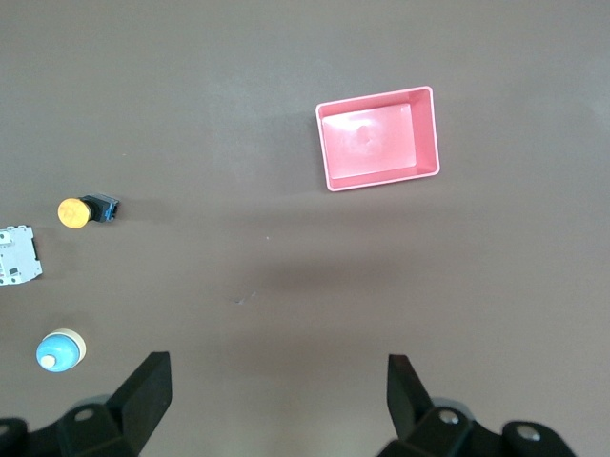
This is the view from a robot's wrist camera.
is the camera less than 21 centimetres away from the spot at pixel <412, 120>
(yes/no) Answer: no
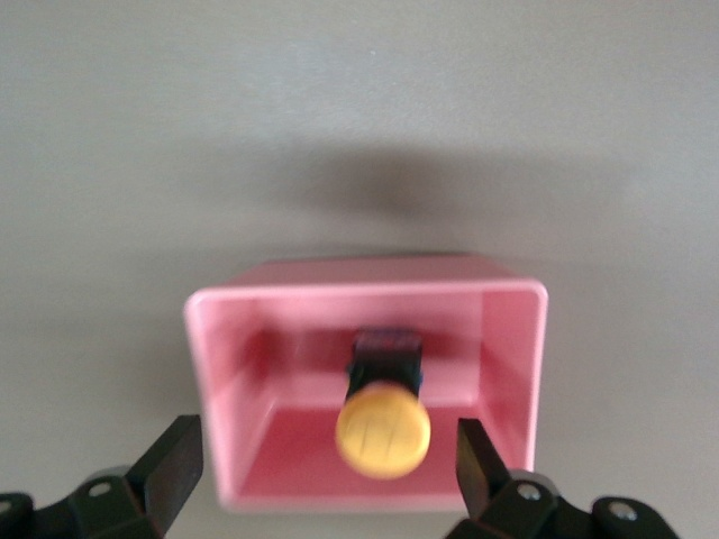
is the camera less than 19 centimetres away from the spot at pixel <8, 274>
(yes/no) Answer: no
